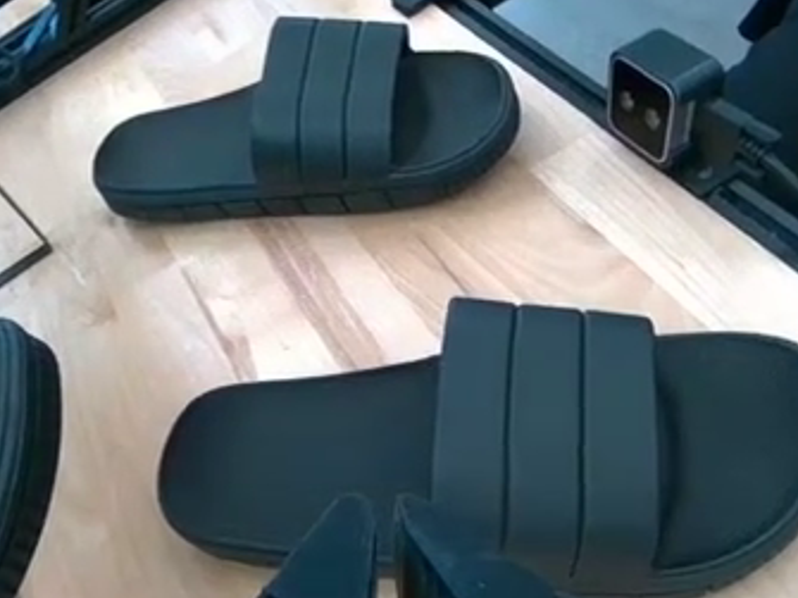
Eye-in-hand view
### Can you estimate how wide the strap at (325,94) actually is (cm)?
Around 7.3 centimetres across.

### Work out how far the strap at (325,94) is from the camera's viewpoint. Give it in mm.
Its depth is about 402 millimetres.

